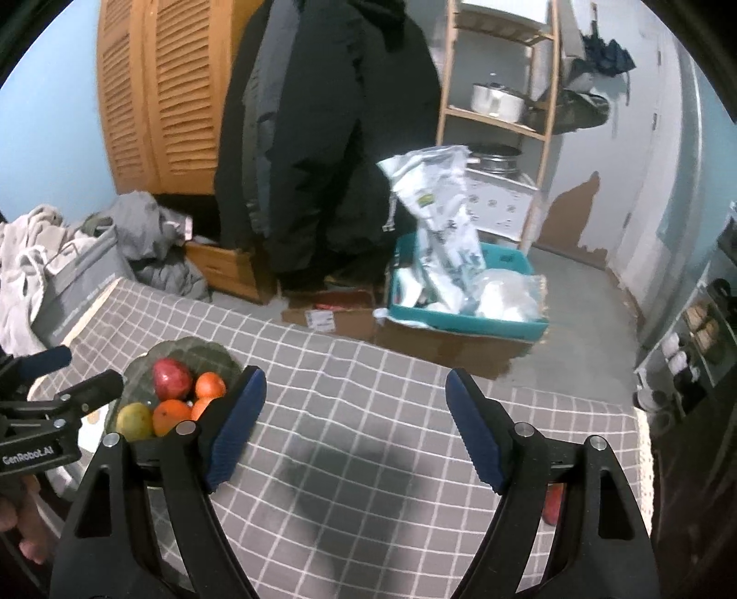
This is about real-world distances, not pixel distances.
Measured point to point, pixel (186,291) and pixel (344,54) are 0.89 m apart.
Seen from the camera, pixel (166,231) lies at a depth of 0.77 m.
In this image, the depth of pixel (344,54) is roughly 0.41 m.
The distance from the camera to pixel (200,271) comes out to 0.96 m.
